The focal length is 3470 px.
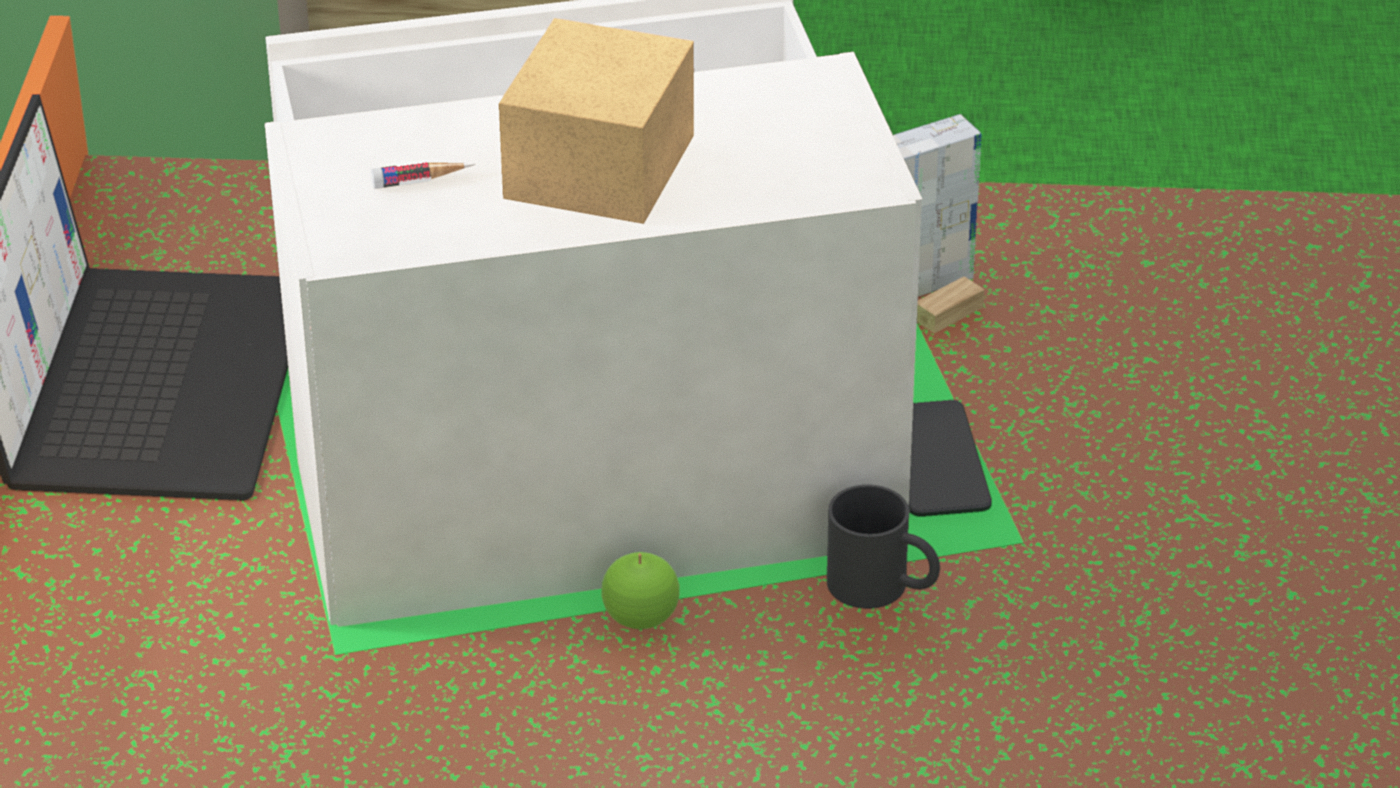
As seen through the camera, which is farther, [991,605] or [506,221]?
[991,605]

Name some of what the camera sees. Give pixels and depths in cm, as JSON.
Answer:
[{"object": "block", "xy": [949, 304], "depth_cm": 338.2}, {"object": "phone", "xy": [945, 462], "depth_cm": 321.4}]

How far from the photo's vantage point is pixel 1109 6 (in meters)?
5.173

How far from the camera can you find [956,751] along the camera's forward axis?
292.4cm

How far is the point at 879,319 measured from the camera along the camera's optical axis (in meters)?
2.970

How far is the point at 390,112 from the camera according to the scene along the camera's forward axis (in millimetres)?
3013

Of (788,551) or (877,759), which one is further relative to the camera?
(788,551)

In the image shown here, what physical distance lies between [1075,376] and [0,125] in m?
1.694

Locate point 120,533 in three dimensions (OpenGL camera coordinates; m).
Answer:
(-0.527, -0.127, -3.152)

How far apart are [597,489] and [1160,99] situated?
2.154 m

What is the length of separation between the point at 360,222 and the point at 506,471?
10.22 inches

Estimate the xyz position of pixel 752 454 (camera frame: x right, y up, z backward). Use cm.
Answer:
(4.6, -5.3, -303.1)

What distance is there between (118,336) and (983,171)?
5.802 ft

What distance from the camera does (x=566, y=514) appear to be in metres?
3.027

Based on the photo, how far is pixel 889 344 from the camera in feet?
9.807

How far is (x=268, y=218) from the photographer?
3.544m

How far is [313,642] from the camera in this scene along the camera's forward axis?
3035 millimetres
